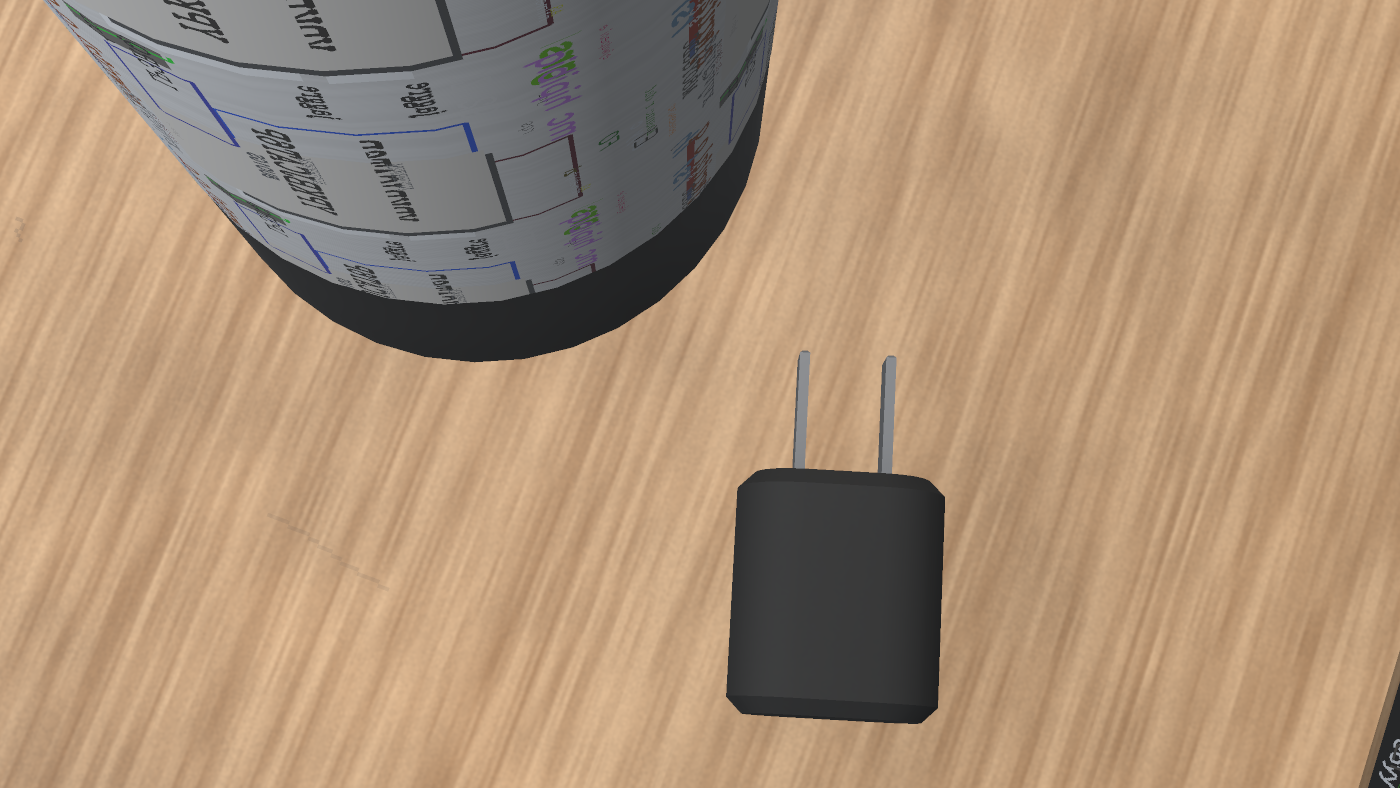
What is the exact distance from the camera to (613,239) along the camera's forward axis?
0.253 metres

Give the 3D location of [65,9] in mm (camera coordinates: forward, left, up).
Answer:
(184, 59, 36)

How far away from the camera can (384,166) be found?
20.2 cm

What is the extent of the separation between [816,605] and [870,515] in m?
0.015

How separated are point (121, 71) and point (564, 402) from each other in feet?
0.378

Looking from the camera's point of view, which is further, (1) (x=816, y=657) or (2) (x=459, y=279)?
(1) (x=816, y=657)

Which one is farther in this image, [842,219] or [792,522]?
[842,219]

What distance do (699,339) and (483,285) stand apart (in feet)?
0.187

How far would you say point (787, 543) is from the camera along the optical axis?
27.6cm

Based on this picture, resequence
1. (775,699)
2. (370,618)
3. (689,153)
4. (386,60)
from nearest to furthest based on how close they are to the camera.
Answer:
(386,60)
(689,153)
(775,699)
(370,618)

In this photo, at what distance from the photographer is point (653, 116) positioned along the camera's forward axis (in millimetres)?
216

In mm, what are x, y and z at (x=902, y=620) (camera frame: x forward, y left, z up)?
(274, -28, -32)

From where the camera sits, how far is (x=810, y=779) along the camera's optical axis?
0.957 feet

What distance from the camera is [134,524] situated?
297 millimetres

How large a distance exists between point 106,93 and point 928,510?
14.5 centimetres

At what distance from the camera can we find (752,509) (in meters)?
0.280

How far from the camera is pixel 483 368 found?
0.302 m

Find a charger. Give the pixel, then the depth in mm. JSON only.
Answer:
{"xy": [837, 585], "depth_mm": 274}
